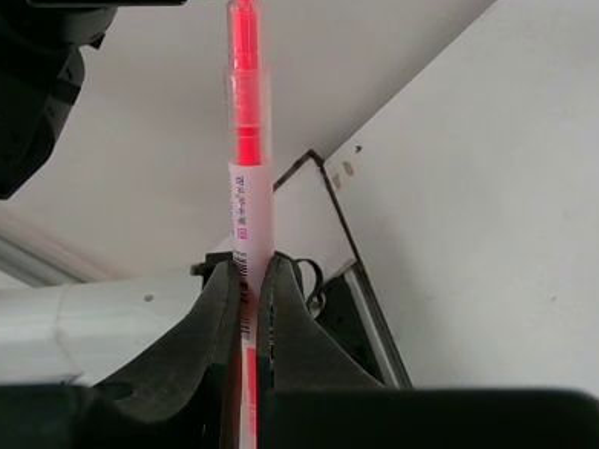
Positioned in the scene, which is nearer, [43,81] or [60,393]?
[60,393]

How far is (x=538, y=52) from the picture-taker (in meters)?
0.527

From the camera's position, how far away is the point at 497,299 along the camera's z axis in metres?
0.426

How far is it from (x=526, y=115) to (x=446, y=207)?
99 mm

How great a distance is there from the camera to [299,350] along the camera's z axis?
9.1 centimetres

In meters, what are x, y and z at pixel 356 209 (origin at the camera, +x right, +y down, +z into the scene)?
(0.056, -0.016, 0.603)

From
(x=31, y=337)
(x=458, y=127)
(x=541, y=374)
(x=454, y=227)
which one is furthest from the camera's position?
(x=458, y=127)

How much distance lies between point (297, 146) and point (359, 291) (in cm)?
23.9

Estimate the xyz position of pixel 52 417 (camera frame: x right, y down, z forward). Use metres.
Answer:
(-0.013, 0.011, 0.033)

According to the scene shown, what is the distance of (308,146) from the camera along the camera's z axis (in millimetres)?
709

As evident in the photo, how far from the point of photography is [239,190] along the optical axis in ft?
0.427

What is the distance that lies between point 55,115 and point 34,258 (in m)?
0.478

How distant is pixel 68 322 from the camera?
40.4 cm

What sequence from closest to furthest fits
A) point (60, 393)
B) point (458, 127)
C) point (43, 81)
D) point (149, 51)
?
point (60, 393)
point (43, 81)
point (458, 127)
point (149, 51)

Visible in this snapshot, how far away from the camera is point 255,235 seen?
133 millimetres

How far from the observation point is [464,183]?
1.676 ft

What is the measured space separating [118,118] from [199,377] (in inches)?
23.98

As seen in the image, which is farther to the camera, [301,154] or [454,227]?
[301,154]

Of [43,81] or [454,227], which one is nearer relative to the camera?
[43,81]

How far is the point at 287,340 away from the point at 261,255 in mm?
43

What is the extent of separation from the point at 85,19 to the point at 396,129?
418mm

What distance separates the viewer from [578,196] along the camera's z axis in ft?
1.382

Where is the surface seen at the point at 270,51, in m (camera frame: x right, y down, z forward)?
(-0.031, -0.183, 0.633)
